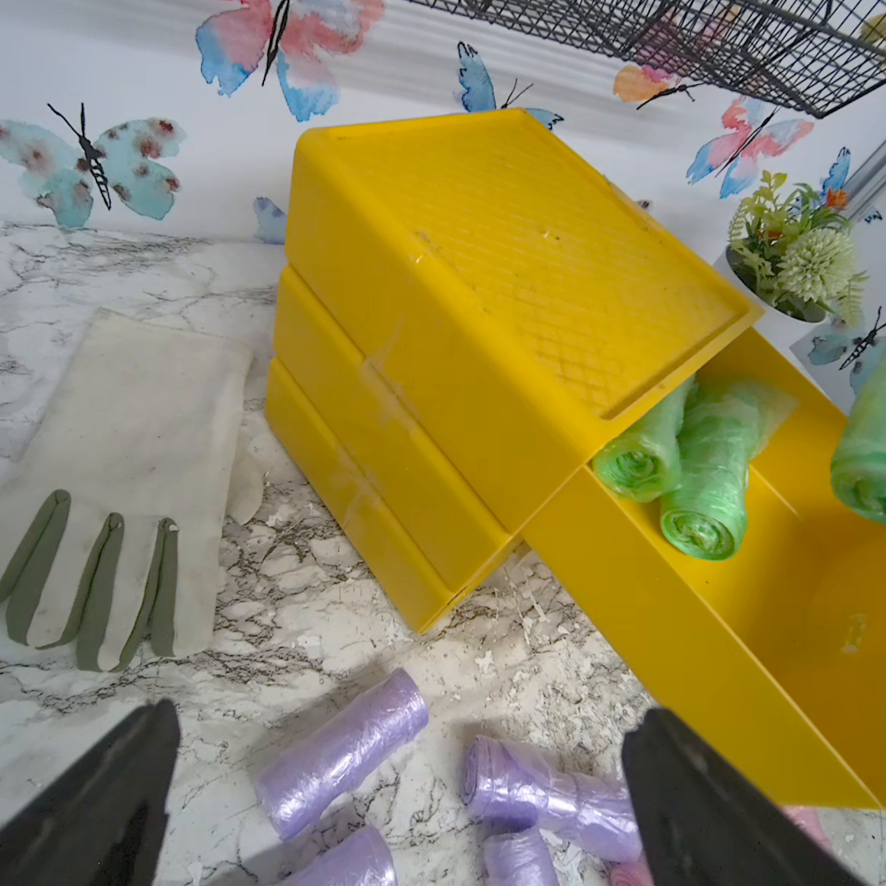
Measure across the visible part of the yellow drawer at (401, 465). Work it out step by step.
Real size ≈ 20.0 cm
Edge pixels: (276, 312), (489, 572)
Size in pixels = sqrt((489 - 276)^2 + (572 - 312)^2) = 336 px
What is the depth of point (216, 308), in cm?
48.0
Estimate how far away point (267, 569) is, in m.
0.36
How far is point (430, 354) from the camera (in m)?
0.24
